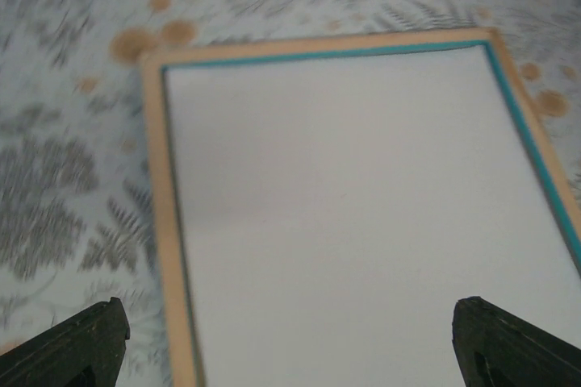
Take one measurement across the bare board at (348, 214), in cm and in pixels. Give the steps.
Physical span ≈ 34.5 cm
Edge pixels: (156, 230), (572, 197)
Apparent span = √((572 - 156)² + (230 - 197)²) = 417 px
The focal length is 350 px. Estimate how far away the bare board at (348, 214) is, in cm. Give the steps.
Depth = focal length · physical span / apparent span = 350 · 34.5 / 417 = 29.0 cm
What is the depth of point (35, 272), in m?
0.238
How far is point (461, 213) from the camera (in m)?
0.293
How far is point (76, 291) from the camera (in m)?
0.237
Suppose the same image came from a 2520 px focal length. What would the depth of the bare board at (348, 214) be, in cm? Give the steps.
Depth = focal length · physical span / apparent span = 2520 · 34.5 / 417 = 208.5 cm
